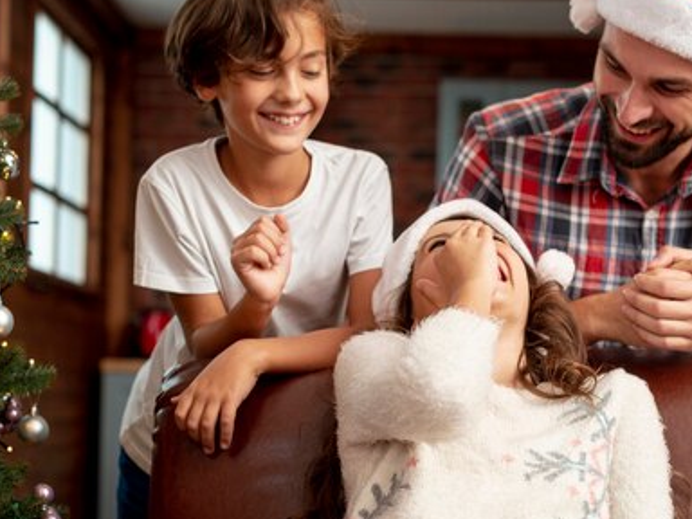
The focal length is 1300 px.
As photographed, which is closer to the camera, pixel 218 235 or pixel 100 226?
pixel 218 235

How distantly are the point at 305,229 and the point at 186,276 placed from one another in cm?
19

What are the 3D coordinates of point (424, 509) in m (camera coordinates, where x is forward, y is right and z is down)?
(1.48, 0.09, 0.29)

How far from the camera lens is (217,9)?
2.00 metres

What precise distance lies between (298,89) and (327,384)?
0.48 meters

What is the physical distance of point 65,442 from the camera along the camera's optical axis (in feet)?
18.7

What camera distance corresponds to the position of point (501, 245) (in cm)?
171

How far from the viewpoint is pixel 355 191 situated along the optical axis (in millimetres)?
2075

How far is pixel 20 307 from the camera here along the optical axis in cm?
511

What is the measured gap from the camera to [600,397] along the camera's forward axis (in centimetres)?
159

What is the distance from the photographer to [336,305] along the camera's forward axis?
206 cm

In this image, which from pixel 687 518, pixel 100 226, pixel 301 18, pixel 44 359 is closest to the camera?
pixel 687 518

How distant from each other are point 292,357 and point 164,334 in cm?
51

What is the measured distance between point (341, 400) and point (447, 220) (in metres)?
0.31

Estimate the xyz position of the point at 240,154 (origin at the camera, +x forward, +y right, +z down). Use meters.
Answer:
(2.05, -0.16, -0.16)

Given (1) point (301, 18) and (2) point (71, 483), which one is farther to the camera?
(2) point (71, 483)

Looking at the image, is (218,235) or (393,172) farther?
(393,172)

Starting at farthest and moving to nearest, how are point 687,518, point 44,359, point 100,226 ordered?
point 100,226, point 44,359, point 687,518

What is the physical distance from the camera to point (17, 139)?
5.00m

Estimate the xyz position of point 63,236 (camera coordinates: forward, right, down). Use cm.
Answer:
(582, -124, -10)

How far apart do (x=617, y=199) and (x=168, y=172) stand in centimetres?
77

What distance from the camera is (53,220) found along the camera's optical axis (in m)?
5.63

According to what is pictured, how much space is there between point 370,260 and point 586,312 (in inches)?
13.7
